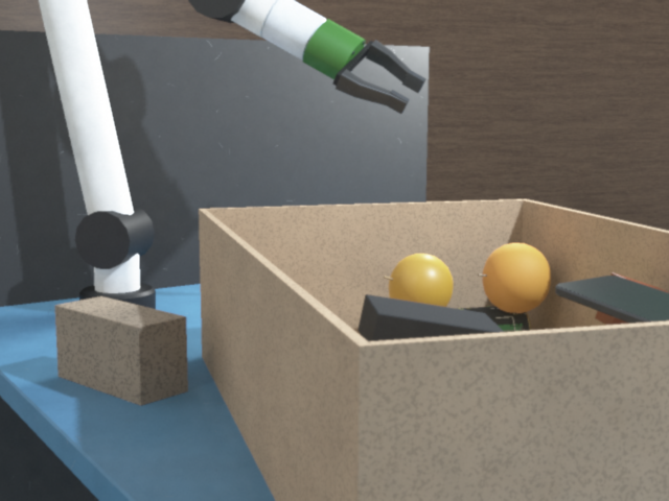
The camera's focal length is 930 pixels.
the box @ (x=122, y=349) ↔ the phone @ (x=633, y=301) distance: 47.2 centimetres
range to the phone @ (x=633, y=301): 73.7 centimetres
the box @ (x=122, y=349) z distance from camera: 89.5 centimetres
